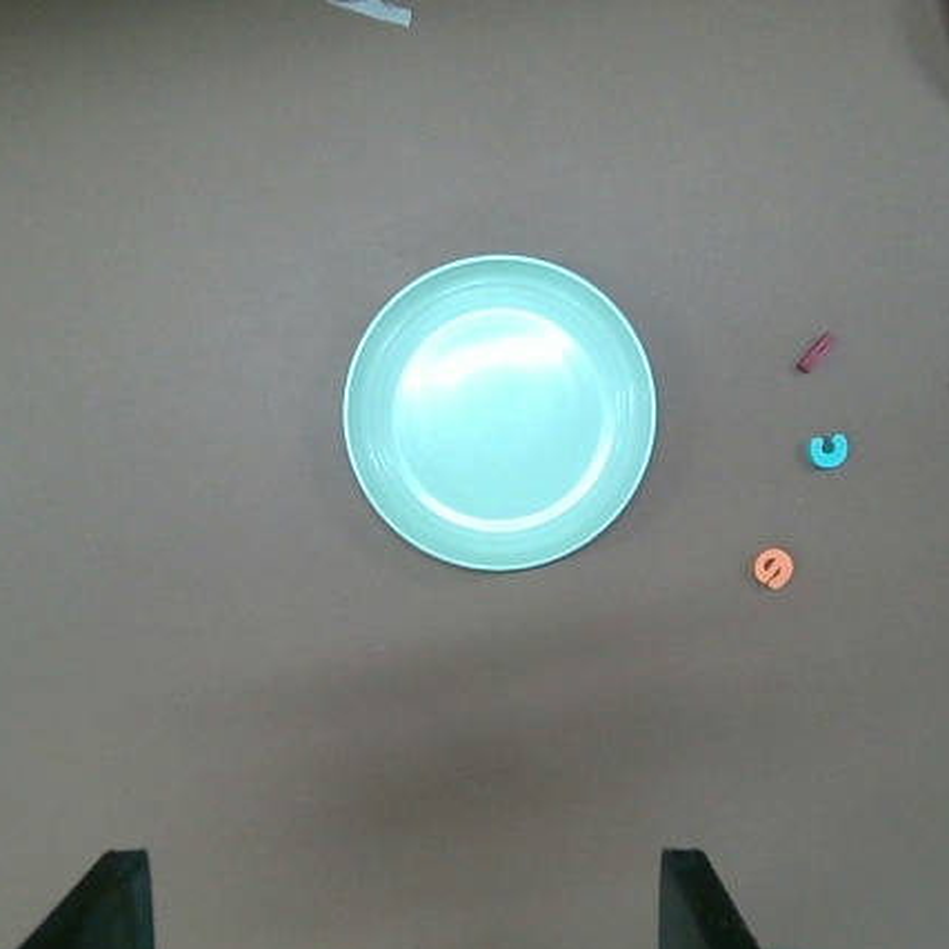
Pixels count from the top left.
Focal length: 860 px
Question: What does the green plate located at (498, 412) measure across, in centimetres?
Answer: 19.7 cm

Question: I'd like the distance from the camera to the green plate located at (498, 412). (Unit: centimetres)
Answer: 56.1 cm

